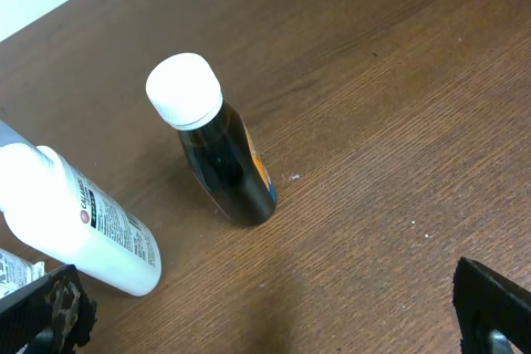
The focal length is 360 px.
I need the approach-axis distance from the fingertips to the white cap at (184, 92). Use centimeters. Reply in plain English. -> The white cap at (184, 92) lies ahead of the gripper tips, along the gripper axis, by 7.5cm.
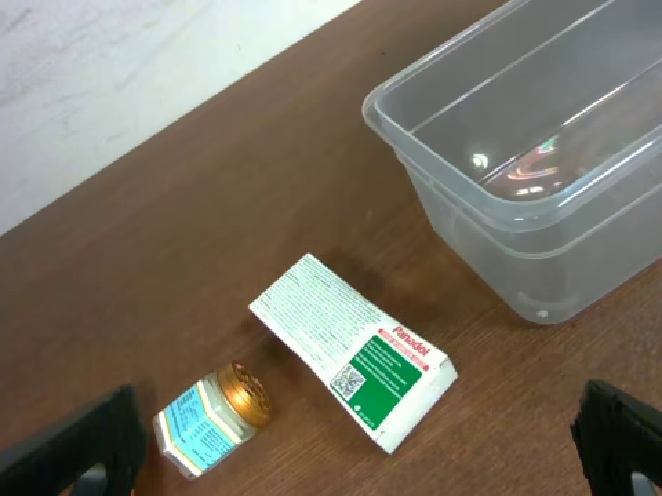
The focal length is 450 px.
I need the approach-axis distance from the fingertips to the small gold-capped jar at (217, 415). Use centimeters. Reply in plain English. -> The small gold-capped jar at (217, 415) lies ahead of the gripper tips, along the gripper axis, by 9.2cm.
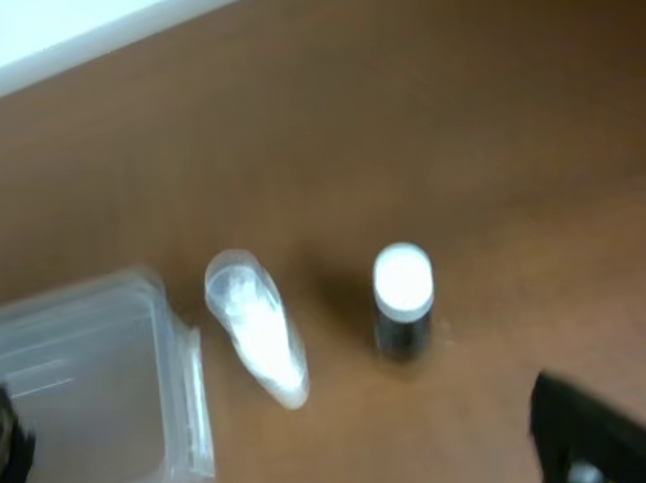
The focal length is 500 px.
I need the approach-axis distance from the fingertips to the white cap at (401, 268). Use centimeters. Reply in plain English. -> The white cap at (401, 268) lies ahead of the gripper tips, along the gripper axis, by 16.0cm.
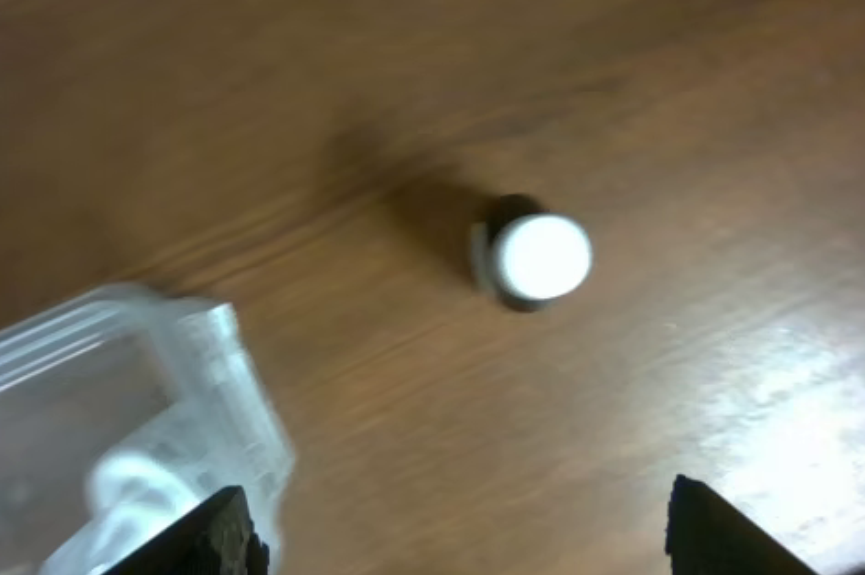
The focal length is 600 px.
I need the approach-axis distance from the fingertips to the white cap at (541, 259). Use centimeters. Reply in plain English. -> The white cap at (541, 259) lies ahead of the gripper tips, along the gripper axis, by 12.7cm.
